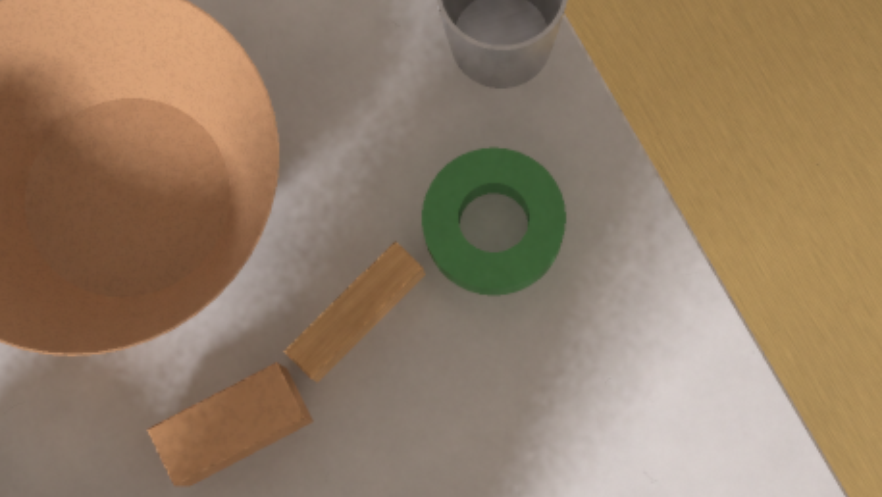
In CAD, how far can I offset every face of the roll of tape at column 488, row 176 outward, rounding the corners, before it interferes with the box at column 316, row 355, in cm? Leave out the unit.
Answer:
0.7
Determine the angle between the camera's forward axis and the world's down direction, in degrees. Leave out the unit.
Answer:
12
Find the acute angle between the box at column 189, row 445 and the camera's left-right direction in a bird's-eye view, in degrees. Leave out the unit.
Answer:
27
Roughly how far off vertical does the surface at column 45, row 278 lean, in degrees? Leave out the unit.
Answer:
31
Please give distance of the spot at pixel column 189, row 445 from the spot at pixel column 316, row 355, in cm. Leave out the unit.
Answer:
6.6
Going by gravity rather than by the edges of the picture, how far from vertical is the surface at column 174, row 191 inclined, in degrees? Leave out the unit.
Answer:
90
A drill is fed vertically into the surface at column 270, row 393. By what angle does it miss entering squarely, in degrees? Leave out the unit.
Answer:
0
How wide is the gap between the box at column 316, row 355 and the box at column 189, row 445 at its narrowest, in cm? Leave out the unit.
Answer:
0.5
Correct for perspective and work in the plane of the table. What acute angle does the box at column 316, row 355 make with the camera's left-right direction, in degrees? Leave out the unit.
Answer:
45
